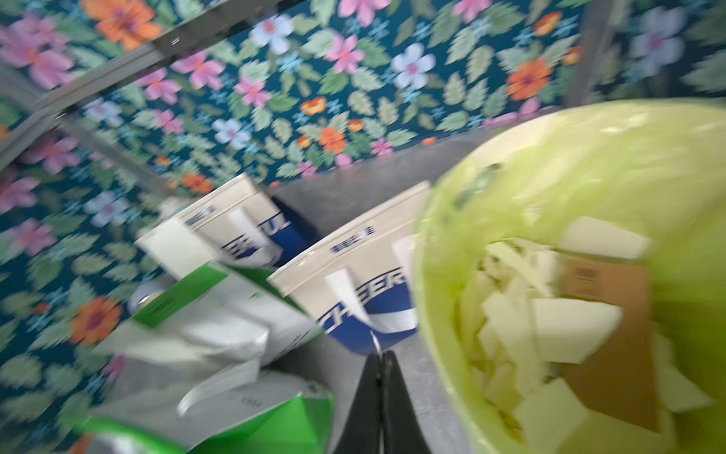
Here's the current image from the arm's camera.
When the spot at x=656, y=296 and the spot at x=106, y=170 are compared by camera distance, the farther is the spot at x=106, y=170.
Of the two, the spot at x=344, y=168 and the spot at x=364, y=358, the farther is the spot at x=344, y=168.
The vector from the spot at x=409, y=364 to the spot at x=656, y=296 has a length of 32.2 centimeters.
